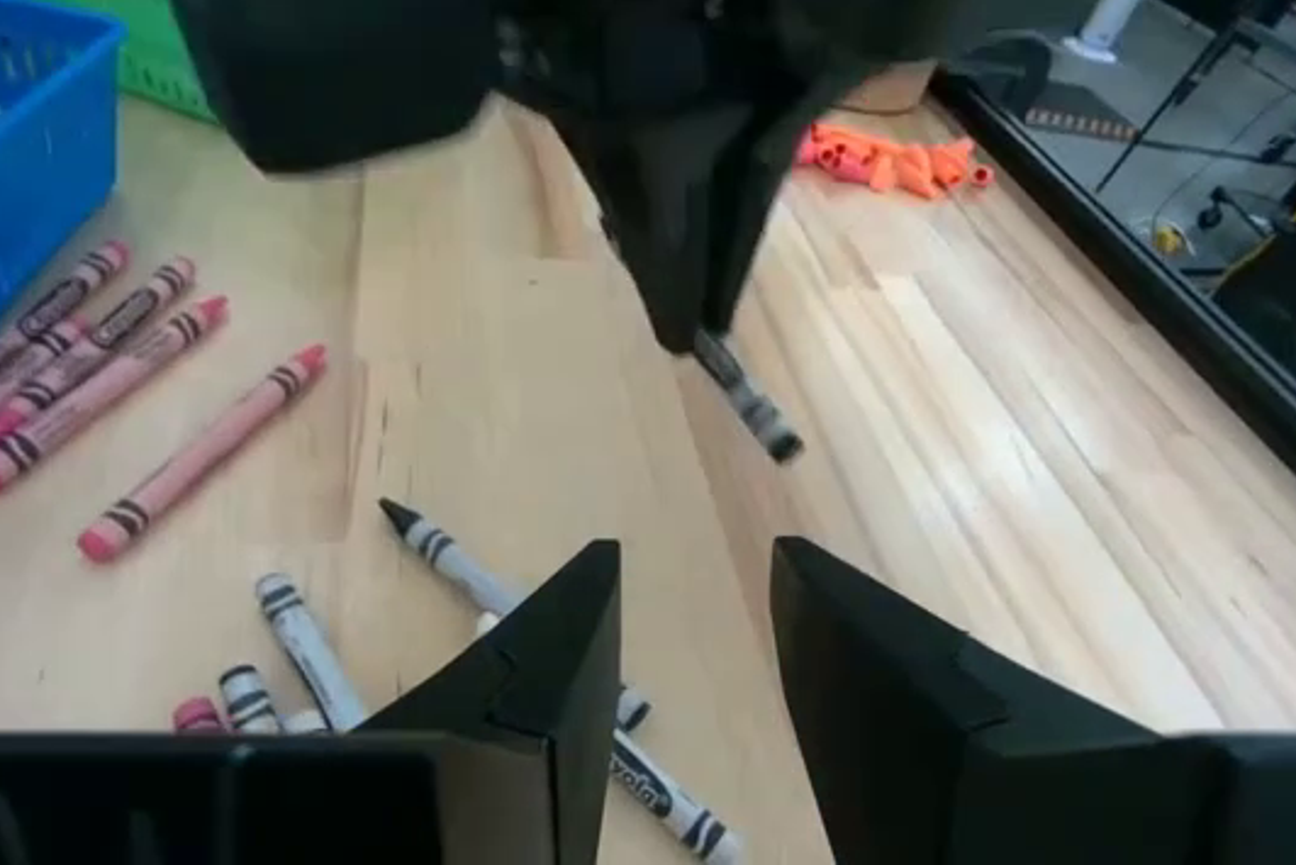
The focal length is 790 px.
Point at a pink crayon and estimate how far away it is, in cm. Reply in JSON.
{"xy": [183, 471], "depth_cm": 21.2}
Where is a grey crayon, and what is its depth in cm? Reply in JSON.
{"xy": [422, 534], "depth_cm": 21.4}
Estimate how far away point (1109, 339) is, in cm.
38.2
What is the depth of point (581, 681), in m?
0.071
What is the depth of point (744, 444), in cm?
27.5
